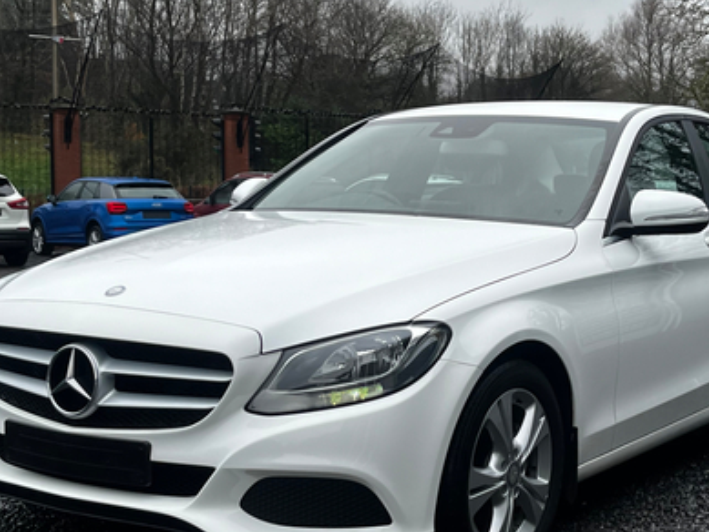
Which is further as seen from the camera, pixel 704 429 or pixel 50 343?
pixel 704 429

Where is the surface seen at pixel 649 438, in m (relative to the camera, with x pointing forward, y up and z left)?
(4.24, -0.64, -1.11)

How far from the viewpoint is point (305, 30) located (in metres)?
39.7

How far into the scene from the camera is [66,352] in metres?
3.27

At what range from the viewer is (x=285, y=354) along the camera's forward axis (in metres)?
3.06

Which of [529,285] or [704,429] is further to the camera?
[704,429]

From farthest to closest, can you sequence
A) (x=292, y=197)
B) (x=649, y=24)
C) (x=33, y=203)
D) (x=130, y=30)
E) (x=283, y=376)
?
(x=649, y=24) → (x=130, y=30) → (x=33, y=203) → (x=292, y=197) → (x=283, y=376)

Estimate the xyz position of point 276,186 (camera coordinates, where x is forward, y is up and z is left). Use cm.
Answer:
(506, 35, 34)

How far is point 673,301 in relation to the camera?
428cm

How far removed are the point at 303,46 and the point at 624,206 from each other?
3352 centimetres

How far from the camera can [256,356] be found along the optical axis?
3.05 meters

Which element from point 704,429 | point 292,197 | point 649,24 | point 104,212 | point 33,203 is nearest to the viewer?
point 292,197

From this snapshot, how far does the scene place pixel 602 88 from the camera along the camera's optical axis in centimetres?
4909

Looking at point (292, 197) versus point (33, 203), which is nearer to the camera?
point (292, 197)

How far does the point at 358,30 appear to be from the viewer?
4089 cm

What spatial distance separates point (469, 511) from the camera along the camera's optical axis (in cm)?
325

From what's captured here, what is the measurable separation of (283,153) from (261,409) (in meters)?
27.7

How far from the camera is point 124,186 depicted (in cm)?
2114

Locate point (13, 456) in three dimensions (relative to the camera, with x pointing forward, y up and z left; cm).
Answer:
(344, -57, 101)

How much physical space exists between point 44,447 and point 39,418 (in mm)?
86

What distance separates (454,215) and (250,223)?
2.59ft

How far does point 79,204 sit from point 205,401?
18822mm

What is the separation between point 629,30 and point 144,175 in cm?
3537
